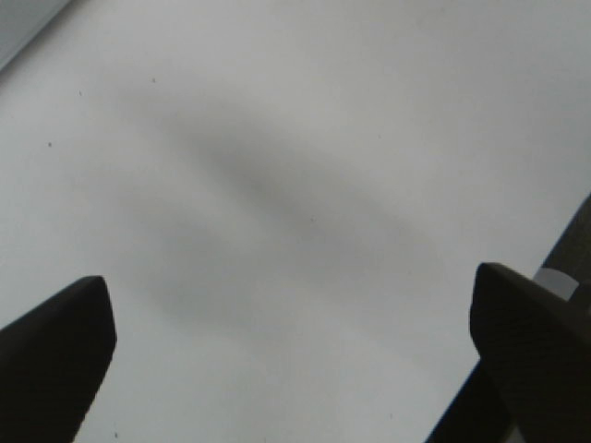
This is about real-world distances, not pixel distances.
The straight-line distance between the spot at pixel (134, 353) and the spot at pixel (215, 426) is 0.053 meters.
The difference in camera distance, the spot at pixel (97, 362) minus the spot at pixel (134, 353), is -0.111 meters.
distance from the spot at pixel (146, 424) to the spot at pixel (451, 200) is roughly 0.191 meters
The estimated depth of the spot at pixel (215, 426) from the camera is 0.221 meters.
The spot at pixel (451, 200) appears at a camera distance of 0.249 meters.
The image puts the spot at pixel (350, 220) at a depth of 0.245 meters.
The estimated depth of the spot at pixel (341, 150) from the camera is 0.252 meters.
